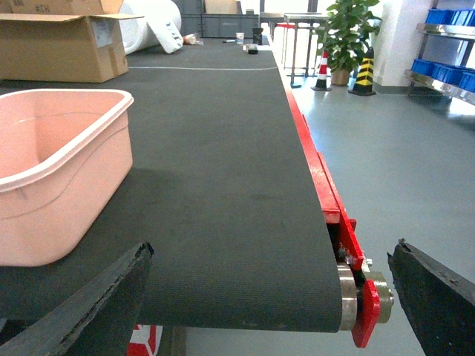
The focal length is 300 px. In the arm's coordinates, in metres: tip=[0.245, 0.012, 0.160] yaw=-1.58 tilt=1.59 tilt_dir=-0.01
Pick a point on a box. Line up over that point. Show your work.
Box: pixel (52, 193)
Spot straight below the gripper: below the image
Offset right in the image ≈ -0.226 m
Offset up in the image ≈ 0.205 m
Image right, in the arm's axes = (cos(yaw), sin(yaw)) = (cos(-1.58), sin(-1.58)) = (-0.009, -1.000)
Image up, in the arm's axes = (-sin(yaw), cos(yaw)) = (1.000, -0.009)
Move = offset right * image right + offset up * image up = -0.226 * (-0.009, -1.000) + 0.205 * (1.000, -0.009) = (0.207, 0.224) m
New position = tip + move = (0.245, 0.012) + (0.207, 0.224) = (0.452, 0.236) m
Distance to move = sqrt(0.207^2 + 0.224^2) = 0.305 m
Lined up already (within 0.02 m)? 0.305 >= 0.02, so no
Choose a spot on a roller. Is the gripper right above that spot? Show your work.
Roller: pixel (347, 298)
Spot straight below the gripper: below the image
Offset right in the image ≈ 0.124 m
Offset up in the image ≈ 0.182 m
Image right, in the arm's axes = (cos(yaw), sin(yaw)) = (cos(-1.58), sin(-1.58)) = (-0.009, -1.000)
Image up, in the arm's axes = (-sin(yaw), cos(yaw)) = (1.000, -0.009)
Move = offset right * image right + offset up * image up = 0.124 * (-0.009, -1.000) + 0.182 * (1.000, -0.009) = (0.181, -0.126) m
New position = tip + move = (0.245, 0.012) + (0.181, -0.126) = (0.426, -0.114) m
Distance to move = sqrt(0.181^2 + (-0.126)^2) = 0.221 m
Lined up (within 0.02 m)? 0.221 >= 0.02, so no
